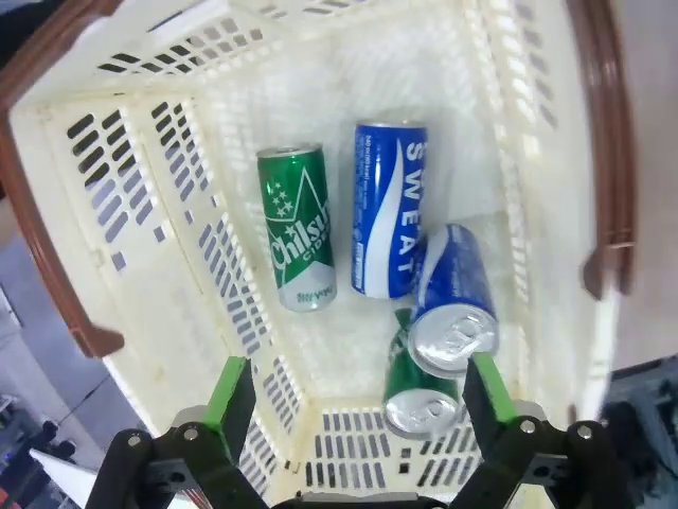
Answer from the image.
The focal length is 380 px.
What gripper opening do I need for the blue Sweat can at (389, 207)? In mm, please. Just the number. 48
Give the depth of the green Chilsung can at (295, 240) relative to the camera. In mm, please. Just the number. 288
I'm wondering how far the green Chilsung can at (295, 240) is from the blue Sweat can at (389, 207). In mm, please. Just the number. 76
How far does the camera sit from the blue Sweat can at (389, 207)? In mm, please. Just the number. 259
